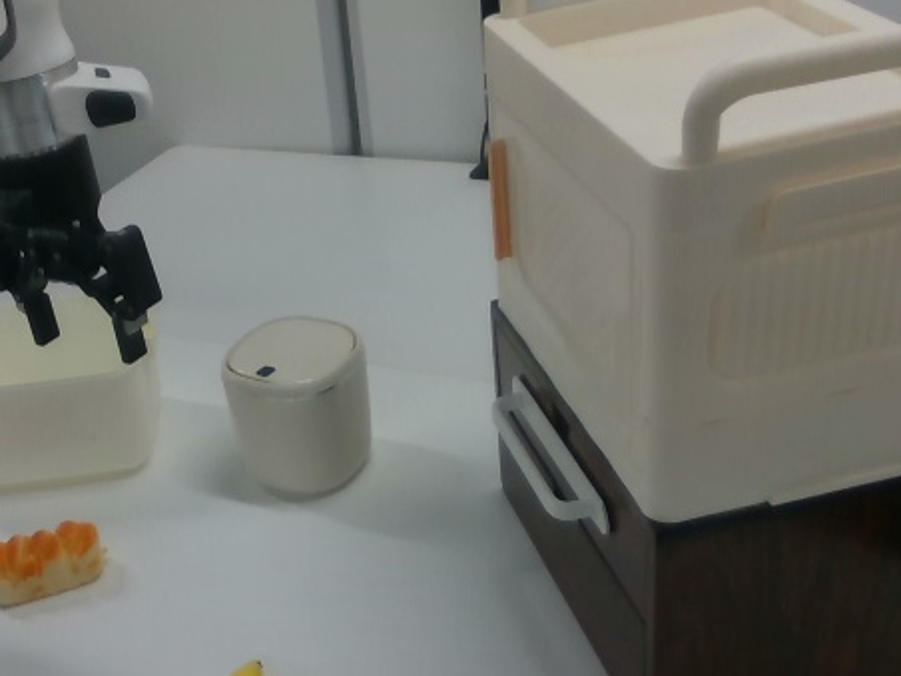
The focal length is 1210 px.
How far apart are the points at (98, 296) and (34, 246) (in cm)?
6.0
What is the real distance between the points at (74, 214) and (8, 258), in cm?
10.7
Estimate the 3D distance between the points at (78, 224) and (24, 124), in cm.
8.1
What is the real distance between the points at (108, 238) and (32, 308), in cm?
12.8
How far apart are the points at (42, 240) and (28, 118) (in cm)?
10.6
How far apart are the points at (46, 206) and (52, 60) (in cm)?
9.7
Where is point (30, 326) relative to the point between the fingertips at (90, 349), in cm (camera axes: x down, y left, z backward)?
-1.9, 4.8, -0.8
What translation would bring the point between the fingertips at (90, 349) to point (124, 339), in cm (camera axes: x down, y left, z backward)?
-0.5, -3.3, 4.2
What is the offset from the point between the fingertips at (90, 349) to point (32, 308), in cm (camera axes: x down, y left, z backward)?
-3.2, 4.5, -0.2
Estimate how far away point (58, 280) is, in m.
0.89
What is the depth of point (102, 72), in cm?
83.0
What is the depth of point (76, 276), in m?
0.87
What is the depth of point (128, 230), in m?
0.85
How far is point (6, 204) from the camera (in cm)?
83.6
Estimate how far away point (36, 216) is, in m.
0.83
